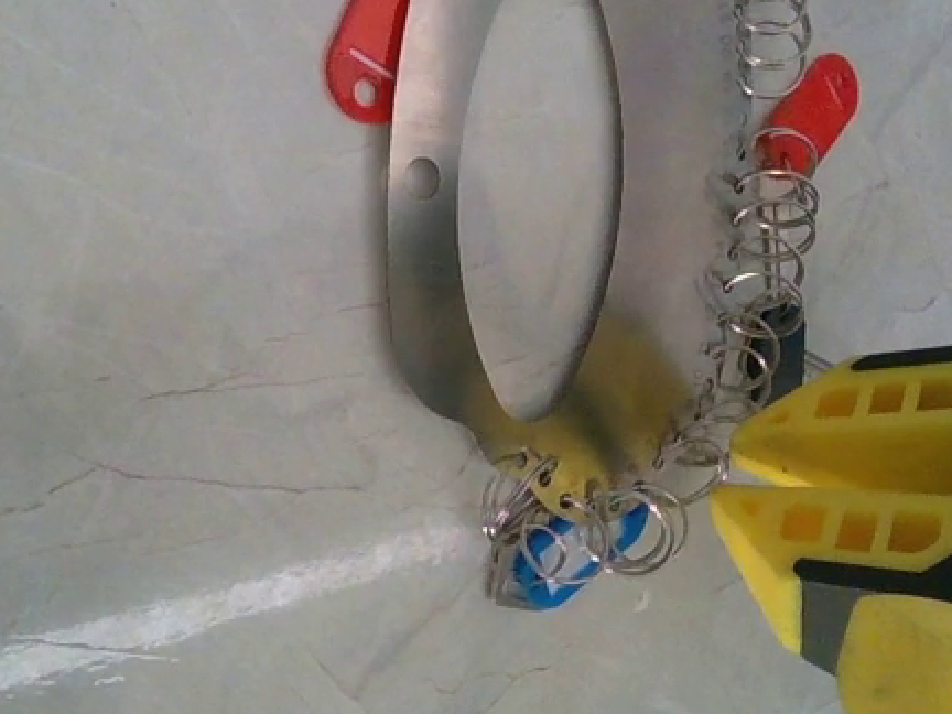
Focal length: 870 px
The gripper needs to line up with the red tag at (364, 51); what side-to-side move does that take?
0.3 inches to the left
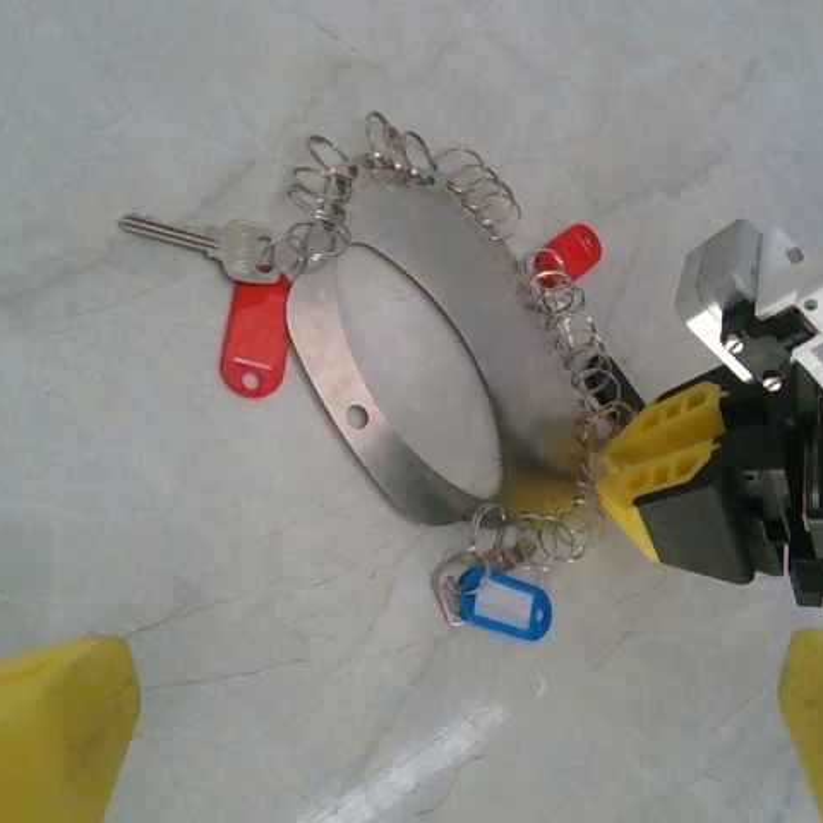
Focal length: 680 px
The gripper needs to line up with the red-tagged key at (258, 338); what side-to-side move does that take?
2.7 inches to the left
